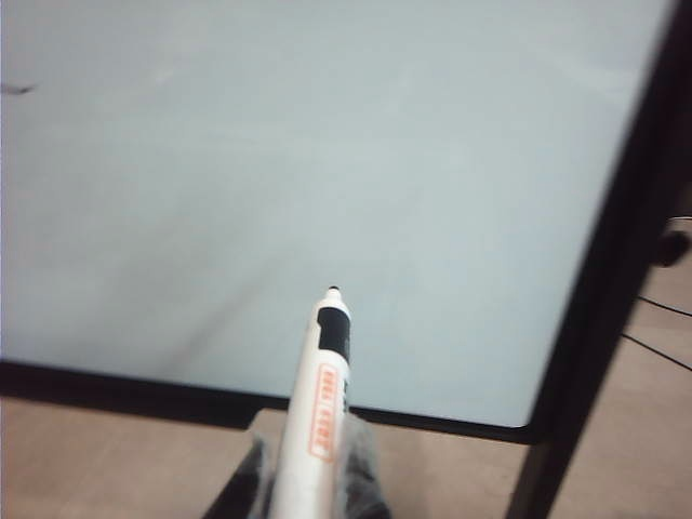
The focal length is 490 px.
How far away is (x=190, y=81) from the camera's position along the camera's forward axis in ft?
0.965

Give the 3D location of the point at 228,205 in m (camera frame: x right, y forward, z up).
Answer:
(-0.083, 0.331, 0.035)

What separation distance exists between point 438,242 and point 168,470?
1032 millimetres

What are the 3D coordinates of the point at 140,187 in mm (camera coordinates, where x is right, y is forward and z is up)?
(-144, 335, 48)

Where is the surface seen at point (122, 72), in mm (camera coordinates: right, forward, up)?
(-139, 299, 112)

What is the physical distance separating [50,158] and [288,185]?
0.543 feet

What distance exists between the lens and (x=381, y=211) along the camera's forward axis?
31.5cm

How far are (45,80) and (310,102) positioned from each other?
0.170 meters

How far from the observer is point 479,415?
0.386m

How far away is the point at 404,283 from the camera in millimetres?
339

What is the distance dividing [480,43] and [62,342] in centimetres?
40.0

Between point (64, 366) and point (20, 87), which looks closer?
point (20, 87)

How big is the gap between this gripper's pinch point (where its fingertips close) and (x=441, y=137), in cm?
22.7

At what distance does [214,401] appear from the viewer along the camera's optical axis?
0.419m

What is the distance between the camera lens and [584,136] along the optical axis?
0.272 meters

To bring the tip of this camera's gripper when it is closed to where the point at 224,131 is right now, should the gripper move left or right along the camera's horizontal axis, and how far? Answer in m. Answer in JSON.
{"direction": "left", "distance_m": 0.070}

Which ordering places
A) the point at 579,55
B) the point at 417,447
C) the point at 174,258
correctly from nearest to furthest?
the point at 579,55 < the point at 174,258 < the point at 417,447

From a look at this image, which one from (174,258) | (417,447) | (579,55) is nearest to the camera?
(579,55)

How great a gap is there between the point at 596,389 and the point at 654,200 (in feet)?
0.468

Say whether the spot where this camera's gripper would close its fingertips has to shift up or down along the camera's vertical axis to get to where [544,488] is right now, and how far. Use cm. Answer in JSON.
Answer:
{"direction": "down", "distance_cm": 15.2}

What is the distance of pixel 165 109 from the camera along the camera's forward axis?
1.001ft

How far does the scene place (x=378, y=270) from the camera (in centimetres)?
33.8

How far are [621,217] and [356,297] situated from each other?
0.571 feet

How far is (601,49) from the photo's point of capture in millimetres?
250

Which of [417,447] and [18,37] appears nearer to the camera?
[18,37]

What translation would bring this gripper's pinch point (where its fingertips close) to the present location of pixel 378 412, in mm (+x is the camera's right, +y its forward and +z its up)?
(31, 306, -89)

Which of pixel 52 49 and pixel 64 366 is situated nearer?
pixel 52 49
